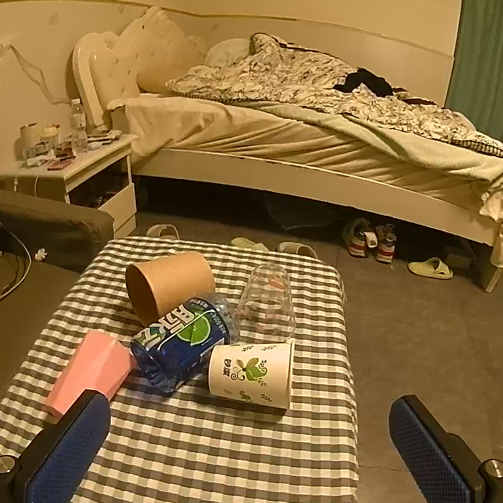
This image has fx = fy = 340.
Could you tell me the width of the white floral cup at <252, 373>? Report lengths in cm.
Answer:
8.1 cm.
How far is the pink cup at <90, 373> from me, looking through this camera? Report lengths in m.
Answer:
0.295 m.
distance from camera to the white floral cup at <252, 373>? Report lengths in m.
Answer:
0.311 m.
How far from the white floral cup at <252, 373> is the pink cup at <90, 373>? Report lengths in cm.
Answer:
15.8 cm.
